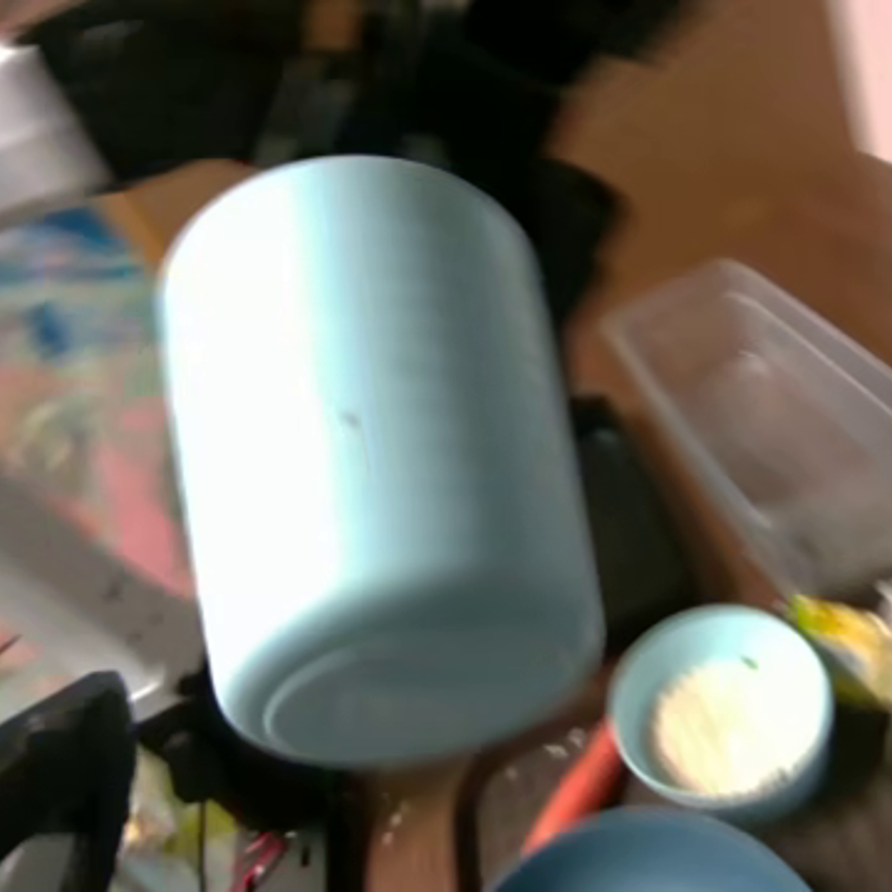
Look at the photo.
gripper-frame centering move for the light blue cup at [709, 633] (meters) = right 0.118 / down 0.237
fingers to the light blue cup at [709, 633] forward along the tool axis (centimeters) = 32.6
